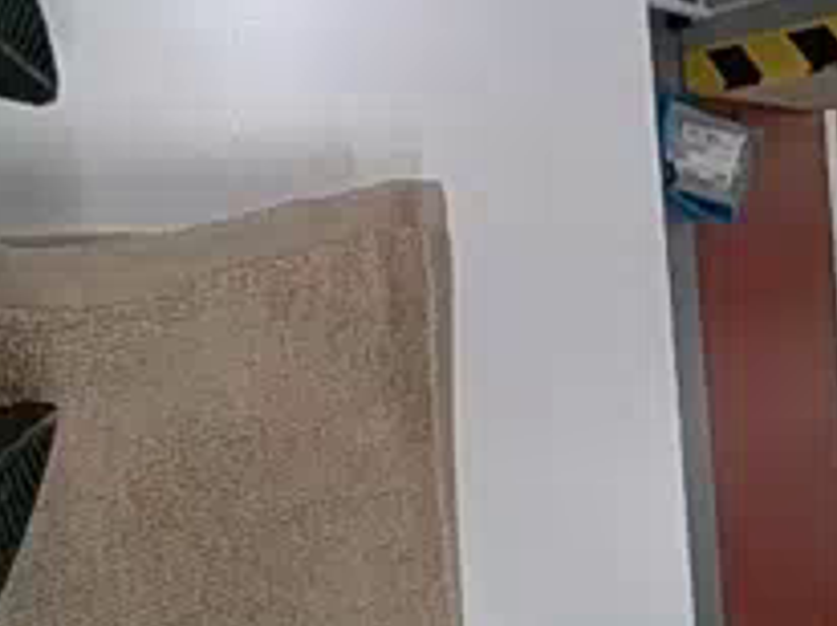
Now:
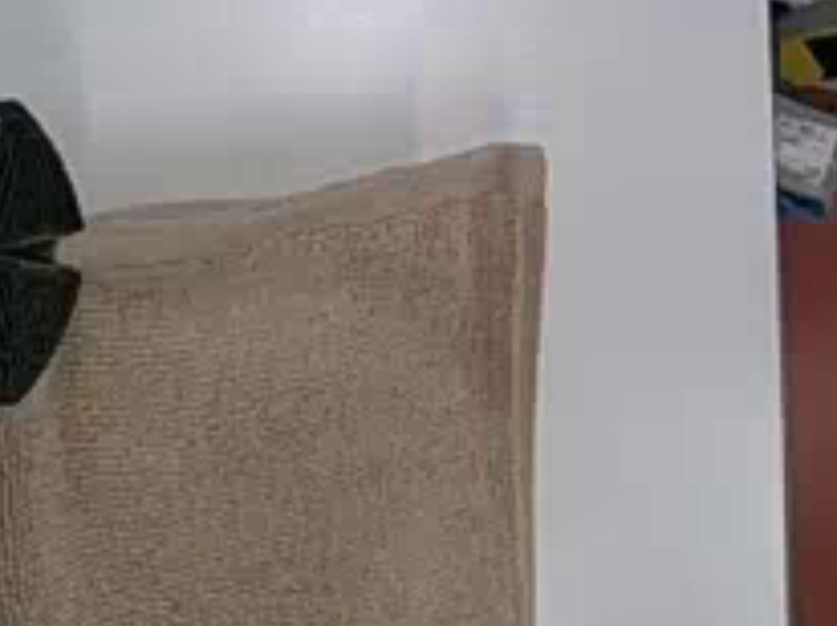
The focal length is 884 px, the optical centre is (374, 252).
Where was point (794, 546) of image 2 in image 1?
[720, 544]
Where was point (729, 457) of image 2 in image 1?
[627, 442]
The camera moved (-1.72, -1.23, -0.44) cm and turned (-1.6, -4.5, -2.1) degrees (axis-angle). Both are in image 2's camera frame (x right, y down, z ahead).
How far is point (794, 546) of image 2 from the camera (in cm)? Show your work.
Match in image 1: (720, 544)
Lens distortion: small
Without the rotation = (720, 544) rotated by (1.6, 4.5, 2.1) degrees = (788, 540)
Shift in x = 788 - 794 = -6 px, too small to triangulate
Depth by eye ~ 203.0 cm
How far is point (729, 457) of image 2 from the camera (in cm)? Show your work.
Match in image 1: (627, 442)
Lens distortion: small
Without the rotation = (627, 442) rotated by (1.6, 4.5, 2.1) degrees = (695, 431)
Shift in x = 695 - 729 = -34 px
Pixels from centre = 695 - 374 = 321 px
Depth = (focal length * move right - pixels from centre * move ahead) / shift = (884 * (-1.72) - 321 * (-0.44)) / (-34) = (-1520.48 - (-141.24)) / (-34) = -1379.24 / (-34) = 40.6 cm
